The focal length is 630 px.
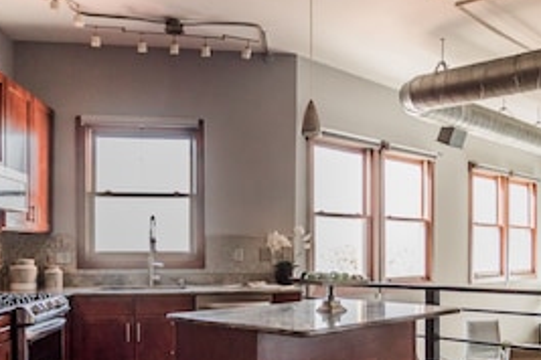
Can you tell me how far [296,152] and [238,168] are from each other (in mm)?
551

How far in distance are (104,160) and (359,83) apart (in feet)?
8.68

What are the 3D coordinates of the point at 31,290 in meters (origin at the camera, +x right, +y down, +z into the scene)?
(-1.86, 0.90, 5.22)

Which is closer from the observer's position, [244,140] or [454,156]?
[244,140]

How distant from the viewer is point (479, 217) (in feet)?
28.0

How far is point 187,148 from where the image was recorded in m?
5.88

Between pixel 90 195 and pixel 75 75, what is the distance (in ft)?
3.31

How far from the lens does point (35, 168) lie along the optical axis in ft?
17.4

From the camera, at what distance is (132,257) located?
5669 millimetres

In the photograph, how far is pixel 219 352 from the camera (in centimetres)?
287

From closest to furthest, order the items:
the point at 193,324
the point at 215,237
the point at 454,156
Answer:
the point at 193,324, the point at 215,237, the point at 454,156

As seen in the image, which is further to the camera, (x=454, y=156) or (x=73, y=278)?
(x=454, y=156)

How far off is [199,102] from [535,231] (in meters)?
6.38

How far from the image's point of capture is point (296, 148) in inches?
231

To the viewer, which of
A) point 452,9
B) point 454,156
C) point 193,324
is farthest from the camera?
point 454,156

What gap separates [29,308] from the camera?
3.96m

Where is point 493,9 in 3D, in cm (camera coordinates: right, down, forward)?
(167, -125, 471)

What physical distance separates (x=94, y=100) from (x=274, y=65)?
62.2 inches

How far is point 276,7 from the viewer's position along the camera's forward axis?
194 inches

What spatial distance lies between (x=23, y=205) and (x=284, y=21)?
2.40 metres

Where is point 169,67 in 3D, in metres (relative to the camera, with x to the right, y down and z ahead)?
(-0.84, -0.94, 5.86)

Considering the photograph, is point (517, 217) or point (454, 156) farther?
point (517, 217)

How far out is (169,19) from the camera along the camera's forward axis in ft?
17.1
